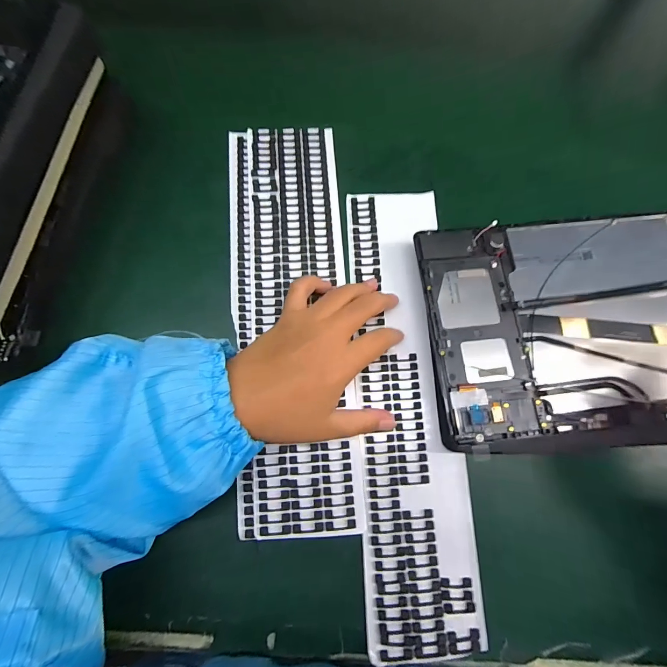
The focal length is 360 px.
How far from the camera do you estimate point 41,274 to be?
0.805 ft

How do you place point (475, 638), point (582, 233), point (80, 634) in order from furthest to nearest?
point (582, 233)
point (475, 638)
point (80, 634)

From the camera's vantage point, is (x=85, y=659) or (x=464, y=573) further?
(x=464, y=573)

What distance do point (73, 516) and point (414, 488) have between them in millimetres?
192

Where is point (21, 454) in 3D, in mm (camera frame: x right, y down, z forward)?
(-152, 59, 173)

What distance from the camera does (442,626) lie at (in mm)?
217

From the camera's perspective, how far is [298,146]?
0.980ft

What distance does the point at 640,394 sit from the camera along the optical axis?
0.23 meters

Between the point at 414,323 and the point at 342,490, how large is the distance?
128 mm

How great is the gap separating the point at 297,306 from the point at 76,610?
184 mm

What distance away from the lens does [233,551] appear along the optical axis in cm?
24.3

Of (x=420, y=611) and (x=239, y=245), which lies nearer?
(x=420, y=611)

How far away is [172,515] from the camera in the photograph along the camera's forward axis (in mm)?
197

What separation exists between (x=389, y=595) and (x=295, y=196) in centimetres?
28.9

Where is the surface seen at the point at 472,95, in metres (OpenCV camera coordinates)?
(0.210, -0.360, 0.538)

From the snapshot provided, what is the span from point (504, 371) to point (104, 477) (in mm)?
237

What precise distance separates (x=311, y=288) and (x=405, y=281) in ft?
0.26

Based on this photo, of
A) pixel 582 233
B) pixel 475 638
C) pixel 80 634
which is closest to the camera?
pixel 80 634

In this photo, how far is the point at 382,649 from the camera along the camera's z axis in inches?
8.44

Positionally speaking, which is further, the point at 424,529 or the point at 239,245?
the point at 239,245

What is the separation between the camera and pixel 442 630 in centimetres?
21.6

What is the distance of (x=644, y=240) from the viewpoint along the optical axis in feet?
0.86

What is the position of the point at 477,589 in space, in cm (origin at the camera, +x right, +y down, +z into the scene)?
(9.0, 16.0, 22.2)
